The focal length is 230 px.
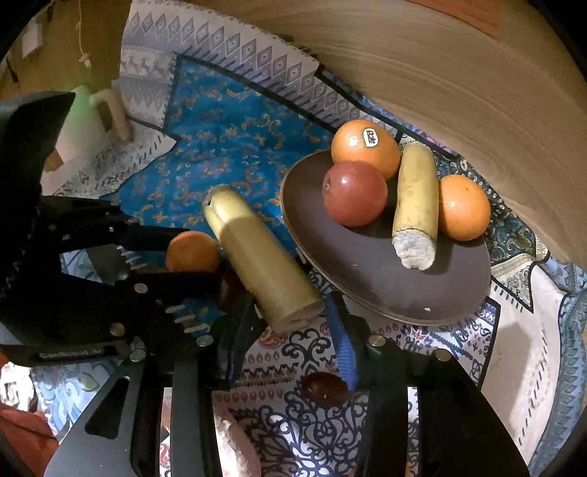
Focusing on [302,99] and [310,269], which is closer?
[310,269]

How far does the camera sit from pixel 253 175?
0.670 ft

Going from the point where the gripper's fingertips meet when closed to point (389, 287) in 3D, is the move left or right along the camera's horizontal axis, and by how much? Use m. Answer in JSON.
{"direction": "right", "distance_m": 0.064}

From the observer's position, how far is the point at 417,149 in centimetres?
16.5

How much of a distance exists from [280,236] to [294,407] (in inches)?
4.66

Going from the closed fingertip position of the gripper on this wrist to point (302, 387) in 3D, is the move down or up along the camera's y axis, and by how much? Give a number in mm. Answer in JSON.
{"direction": "down", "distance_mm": 45}

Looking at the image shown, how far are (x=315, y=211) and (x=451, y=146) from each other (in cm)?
18.7

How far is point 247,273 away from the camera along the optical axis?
127mm

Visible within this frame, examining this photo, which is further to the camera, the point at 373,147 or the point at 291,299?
the point at 373,147

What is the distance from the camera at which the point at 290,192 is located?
0.168 m

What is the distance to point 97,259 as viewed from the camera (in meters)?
0.144

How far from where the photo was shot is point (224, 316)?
0.093 meters

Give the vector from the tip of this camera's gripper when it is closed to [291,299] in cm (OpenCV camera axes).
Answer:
(0.1, -0.9, -1.7)

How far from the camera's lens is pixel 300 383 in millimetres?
112

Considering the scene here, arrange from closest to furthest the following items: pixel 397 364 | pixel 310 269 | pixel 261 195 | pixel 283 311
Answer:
pixel 397 364 < pixel 283 311 < pixel 310 269 < pixel 261 195

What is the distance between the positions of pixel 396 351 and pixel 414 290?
0.254 feet

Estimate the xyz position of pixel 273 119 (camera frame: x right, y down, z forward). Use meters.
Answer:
(-0.014, -0.128, 0.211)

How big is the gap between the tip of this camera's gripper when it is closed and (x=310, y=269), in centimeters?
3.6

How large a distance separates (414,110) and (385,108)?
0.118 ft

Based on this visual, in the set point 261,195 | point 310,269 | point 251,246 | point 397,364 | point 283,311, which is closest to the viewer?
point 397,364

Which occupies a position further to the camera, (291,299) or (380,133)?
(380,133)

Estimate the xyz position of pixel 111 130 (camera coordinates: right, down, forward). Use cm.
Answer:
(-25.5, -16.4, 22.4)

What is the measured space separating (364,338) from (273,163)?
0.186 m

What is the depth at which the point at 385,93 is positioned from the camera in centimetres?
20.2

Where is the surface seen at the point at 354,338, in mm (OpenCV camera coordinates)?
(26, 36, 79)

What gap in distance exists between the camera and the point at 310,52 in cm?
21.3

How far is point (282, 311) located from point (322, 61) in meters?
0.290
